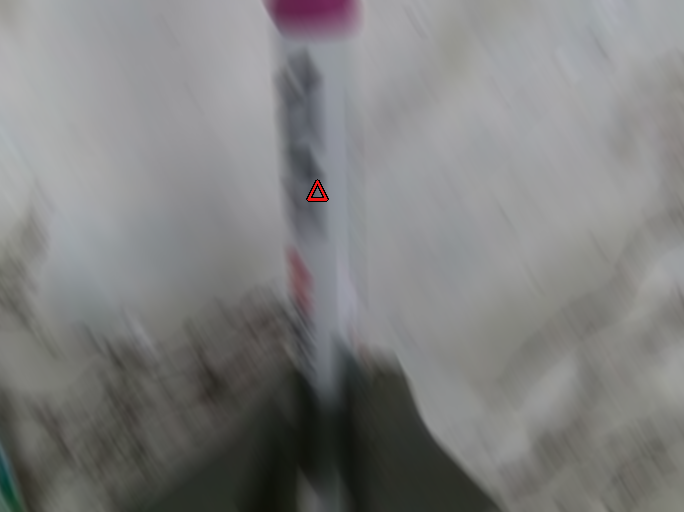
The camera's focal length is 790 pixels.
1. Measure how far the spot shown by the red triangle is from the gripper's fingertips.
0.052 m
